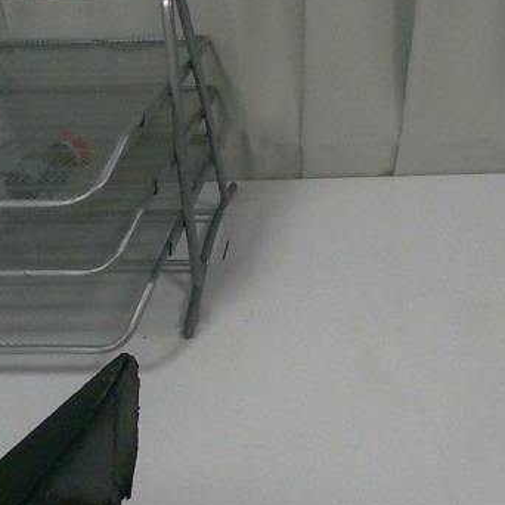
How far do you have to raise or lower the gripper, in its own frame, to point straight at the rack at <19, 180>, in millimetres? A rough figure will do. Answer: 123mm down
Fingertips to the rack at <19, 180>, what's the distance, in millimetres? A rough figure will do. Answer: approx. 411mm
